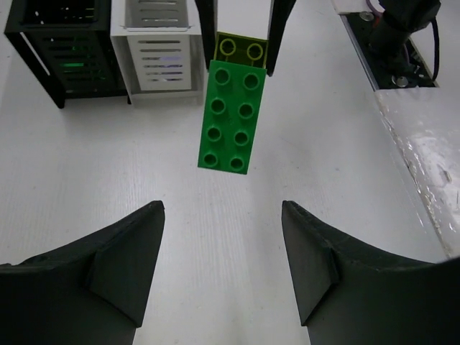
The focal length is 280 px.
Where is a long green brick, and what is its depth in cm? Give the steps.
Position in the image: (235, 85)
Opposite edges: (221, 170), (238, 64)
Size in pixels = sqrt((238 - 221)**2 + (170 - 64)**2) = 107 px
Actual size ~ 6.2 cm
Distance = focal length * actual size / size in pixels = 280 * 6.2 / 107 = 16.2 cm
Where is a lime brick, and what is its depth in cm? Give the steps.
Position in the image: (233, 48)
Opposite edges: (216, 45), (266, 54)
Size in pixels = sqrt((266 - 216)**2 + (54 - 45)**2) = 51 px
Actual size ~ 3.1 cm
Distance = focal length * actual size / size in pixels = 280 * 3.1 / 51 = 17.0 cm
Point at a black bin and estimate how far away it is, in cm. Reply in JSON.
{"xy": [60, 36], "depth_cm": 32.0}
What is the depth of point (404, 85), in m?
0.499
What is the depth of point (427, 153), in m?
0.444
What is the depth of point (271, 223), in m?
0.373
